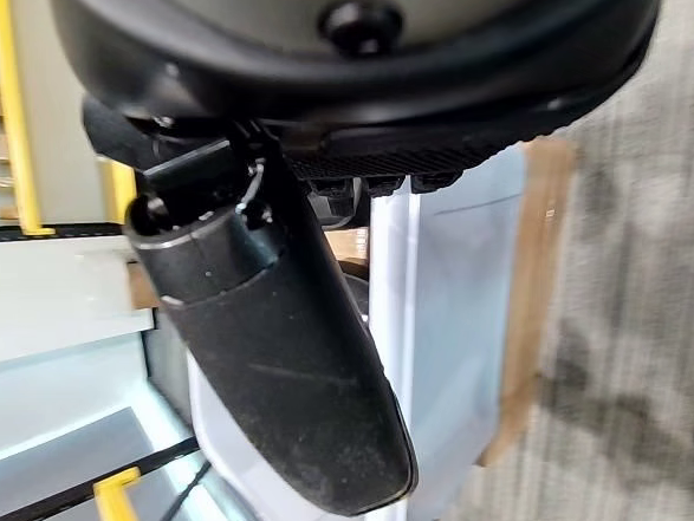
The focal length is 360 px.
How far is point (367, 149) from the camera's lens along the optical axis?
0.064 m

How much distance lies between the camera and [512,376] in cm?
55.6

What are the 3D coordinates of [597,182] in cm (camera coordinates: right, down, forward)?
(36.2, -11.3, 53.1)

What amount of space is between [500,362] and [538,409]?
8.08 inches

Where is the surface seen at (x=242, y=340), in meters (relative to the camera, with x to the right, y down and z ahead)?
(-0.018, 0.014, 0.063)

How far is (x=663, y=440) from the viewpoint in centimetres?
51.5

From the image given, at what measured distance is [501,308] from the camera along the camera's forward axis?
1.575ft

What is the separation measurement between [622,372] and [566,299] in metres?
0.126

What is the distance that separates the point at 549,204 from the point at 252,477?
0.564 meters

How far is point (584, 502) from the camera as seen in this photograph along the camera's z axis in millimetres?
599

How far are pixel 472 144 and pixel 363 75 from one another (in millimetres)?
26

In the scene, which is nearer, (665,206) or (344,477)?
(344,477)

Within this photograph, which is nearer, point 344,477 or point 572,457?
point 344,477

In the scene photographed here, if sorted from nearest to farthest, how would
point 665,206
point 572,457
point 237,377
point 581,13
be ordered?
point 581,13 → point 237,377 → point 665,206 → point 572,457

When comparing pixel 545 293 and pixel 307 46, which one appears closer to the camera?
pixel 307 46

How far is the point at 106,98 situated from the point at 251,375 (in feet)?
0.165

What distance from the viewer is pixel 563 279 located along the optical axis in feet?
1.903

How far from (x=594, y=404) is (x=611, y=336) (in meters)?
0.119

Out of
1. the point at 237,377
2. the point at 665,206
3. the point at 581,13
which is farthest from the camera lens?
the point at 665,206

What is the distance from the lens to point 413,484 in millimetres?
89

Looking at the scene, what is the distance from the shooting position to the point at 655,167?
48.2 centimetres

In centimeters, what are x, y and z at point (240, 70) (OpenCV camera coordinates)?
(-1.4, -2.4, 4.6)

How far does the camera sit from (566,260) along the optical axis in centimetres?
57.2
